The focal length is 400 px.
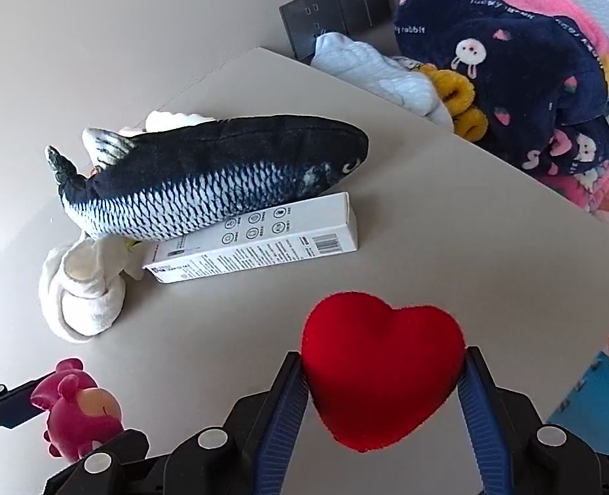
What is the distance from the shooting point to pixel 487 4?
39.3cm

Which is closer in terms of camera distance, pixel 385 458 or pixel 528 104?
pixel 385 458

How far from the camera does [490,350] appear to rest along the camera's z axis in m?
0.181

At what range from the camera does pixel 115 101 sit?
42.4 cm

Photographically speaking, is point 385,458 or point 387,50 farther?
point 387,50

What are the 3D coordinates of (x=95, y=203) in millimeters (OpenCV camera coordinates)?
(-137, -29, 236)

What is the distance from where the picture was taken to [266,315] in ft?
0.777

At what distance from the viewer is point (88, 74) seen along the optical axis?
38.5 cm

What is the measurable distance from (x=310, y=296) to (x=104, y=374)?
162 mm

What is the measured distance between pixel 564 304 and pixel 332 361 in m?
0.147

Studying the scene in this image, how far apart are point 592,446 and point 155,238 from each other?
94.4 cm

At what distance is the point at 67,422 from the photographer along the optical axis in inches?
5.65

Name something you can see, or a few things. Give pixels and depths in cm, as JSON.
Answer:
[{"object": "bear toy", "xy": [79, 414], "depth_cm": 14.8}, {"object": "red plush heart", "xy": [380, 365], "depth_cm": 10.2}]

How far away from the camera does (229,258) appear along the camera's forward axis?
0.250 m

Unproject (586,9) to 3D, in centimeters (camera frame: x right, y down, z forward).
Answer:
(49.5, -46.1, 51.5)

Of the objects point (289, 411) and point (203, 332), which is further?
point (203, 332)

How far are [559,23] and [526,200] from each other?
30.4 centimetres

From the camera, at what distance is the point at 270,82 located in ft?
1.322
